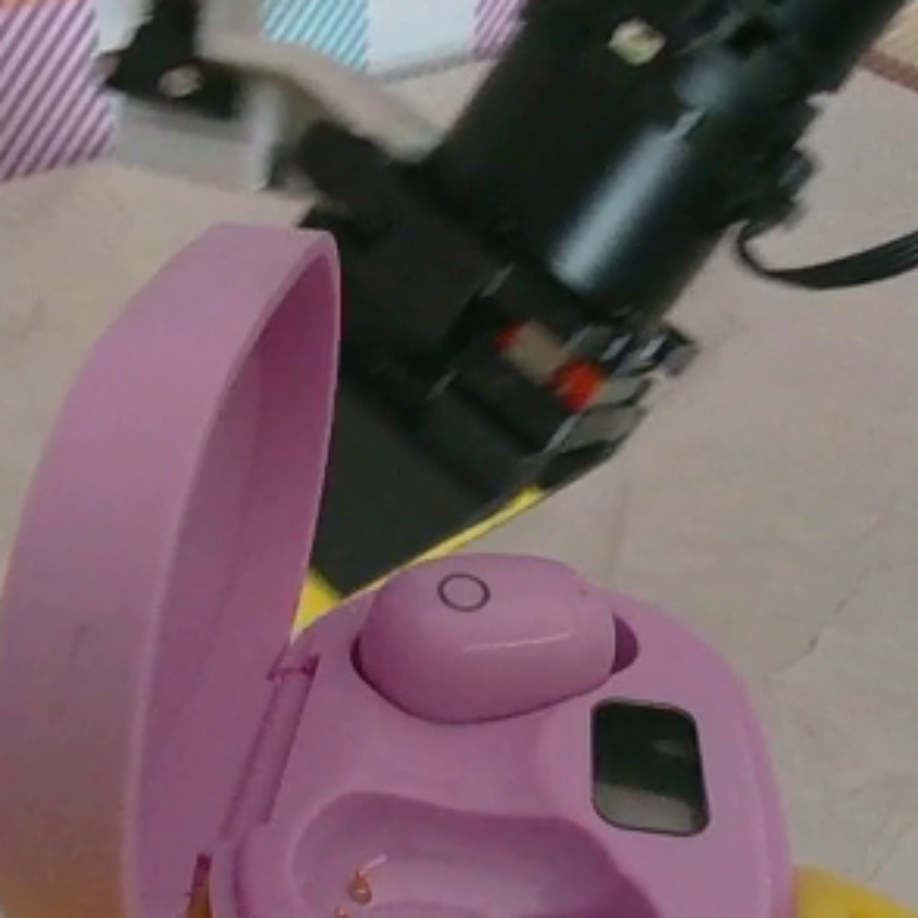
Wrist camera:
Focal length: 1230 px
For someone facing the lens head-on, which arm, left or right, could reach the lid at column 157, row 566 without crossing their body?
right
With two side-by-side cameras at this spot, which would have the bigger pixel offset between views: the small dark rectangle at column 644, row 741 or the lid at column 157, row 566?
the lid
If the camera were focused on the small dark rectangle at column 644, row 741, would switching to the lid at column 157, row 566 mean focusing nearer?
yes
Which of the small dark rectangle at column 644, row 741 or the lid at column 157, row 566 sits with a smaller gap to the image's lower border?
the small dark rectangle
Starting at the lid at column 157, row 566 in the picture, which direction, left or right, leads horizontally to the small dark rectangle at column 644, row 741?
right
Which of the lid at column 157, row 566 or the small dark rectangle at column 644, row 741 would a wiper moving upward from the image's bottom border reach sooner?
the small dark rectangle
